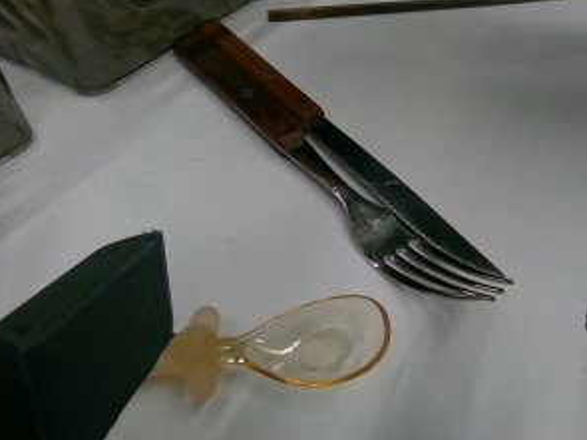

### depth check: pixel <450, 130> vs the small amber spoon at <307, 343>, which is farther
Pixel <450, 130>.

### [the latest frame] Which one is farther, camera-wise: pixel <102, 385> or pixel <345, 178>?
Pixel <345, 178>.

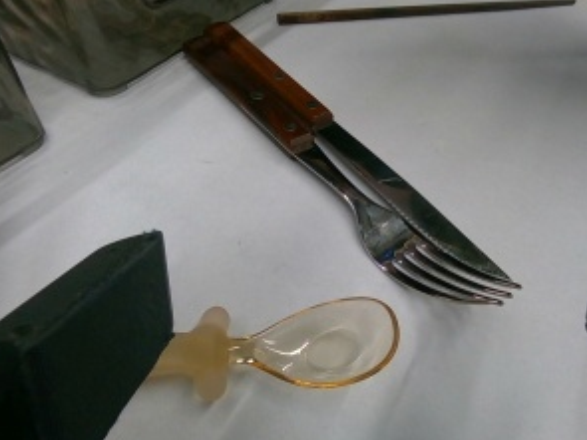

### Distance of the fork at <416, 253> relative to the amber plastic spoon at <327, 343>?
~4.9cm.

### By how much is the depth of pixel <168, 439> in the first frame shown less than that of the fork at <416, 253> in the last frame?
3.9cm.

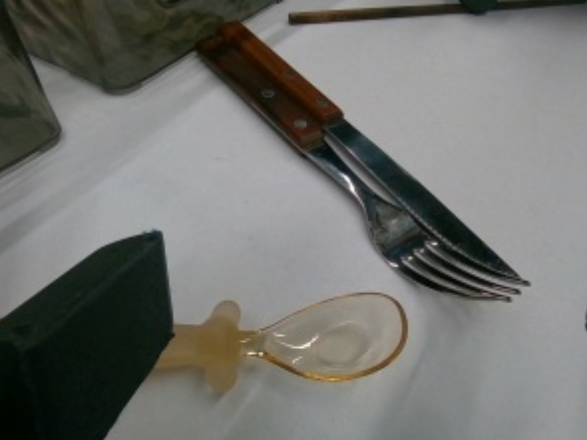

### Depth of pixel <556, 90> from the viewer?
~24.1cm.

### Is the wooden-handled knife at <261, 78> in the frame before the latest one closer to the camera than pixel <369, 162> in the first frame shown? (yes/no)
No.

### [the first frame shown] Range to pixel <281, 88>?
~20.9cm.

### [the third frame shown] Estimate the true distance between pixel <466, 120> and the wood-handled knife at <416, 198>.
~7.3cm.

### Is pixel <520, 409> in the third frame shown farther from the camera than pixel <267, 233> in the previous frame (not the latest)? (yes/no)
No.

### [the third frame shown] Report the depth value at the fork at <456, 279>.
~15.3cm.

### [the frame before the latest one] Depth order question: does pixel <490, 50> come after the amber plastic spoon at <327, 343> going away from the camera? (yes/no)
Yes.

